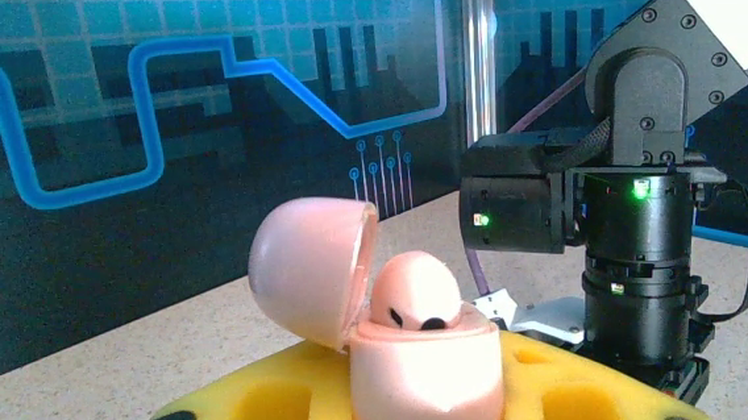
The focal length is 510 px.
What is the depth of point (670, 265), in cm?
26.8
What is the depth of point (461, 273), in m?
0.615
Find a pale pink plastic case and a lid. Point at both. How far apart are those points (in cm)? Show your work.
Pale pink plastic case: at (426, 386), depth: about 5.7 cm
Lid: at (314, 241), depth: about 6.6 cm
Offset across the image: about 2.1 cm
Depth offset = 6.6 - 5.7 = 0.9 cm
Distance = sqrt(offset across the image^2 + depth offset^2) = sqrt(2.1^2 + 0.9^2) = 2.3 cm
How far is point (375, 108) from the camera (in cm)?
77.5
